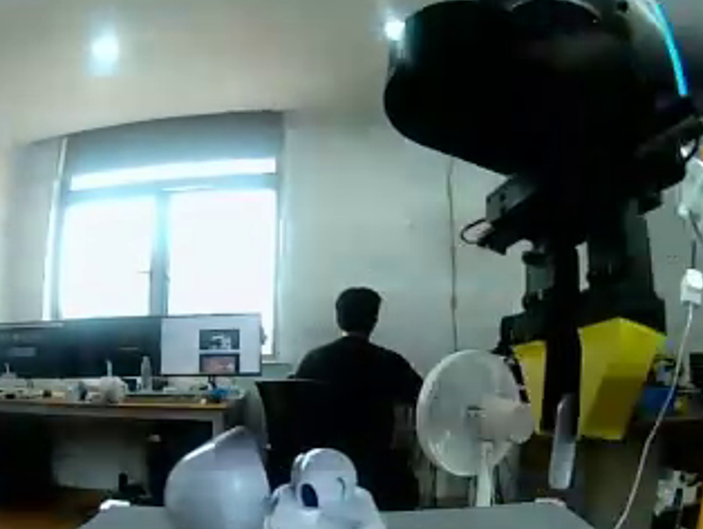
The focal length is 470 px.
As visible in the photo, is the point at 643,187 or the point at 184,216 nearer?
the point at 643,187

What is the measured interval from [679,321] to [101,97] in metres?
4.049

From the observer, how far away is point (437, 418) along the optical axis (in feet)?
3.646

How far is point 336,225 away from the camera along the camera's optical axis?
2.943 m

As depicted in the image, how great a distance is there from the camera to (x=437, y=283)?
9.572 feet

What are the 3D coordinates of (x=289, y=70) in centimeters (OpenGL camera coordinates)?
(-33.4, 115.7, -260.2)

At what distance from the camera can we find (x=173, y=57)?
2.347 m

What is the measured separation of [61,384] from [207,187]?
1536mm

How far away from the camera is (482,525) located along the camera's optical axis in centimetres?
53.1

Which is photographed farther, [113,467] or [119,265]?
[119,265]

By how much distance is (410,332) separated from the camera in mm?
2857

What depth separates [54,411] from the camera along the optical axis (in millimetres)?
1835

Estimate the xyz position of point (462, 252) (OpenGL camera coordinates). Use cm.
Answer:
(69.5, 9.4, -293.0)

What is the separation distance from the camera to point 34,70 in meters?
2.134

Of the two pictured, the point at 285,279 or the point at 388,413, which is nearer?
the point at 388,413

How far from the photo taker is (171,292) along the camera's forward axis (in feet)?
9.419

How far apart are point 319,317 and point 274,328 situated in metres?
0.281

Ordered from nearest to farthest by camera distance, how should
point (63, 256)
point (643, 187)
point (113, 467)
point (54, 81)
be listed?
point (643, 187) < point (54, 81) < point (113, 467) < point (63, 256)

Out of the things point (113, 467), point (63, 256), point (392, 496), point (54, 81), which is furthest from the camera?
point (63, 256)

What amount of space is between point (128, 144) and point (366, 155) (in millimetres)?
1634

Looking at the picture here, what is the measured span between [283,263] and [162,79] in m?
1.375

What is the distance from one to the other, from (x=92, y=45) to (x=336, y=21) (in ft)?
4.230

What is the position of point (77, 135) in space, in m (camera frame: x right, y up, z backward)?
(-1.968, 1.067, -3.000)
